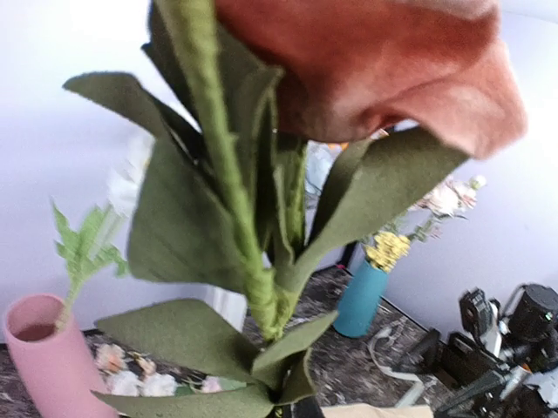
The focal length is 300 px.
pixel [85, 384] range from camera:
27 centimeters
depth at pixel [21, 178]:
36 centimeters
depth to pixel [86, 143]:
41 centimeters
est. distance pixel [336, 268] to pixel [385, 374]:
45 centimeters
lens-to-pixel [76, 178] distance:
42 centimeters
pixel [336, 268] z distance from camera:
100 centimeters
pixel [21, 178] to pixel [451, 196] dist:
79 centimeters
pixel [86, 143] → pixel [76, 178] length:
6 centimeters
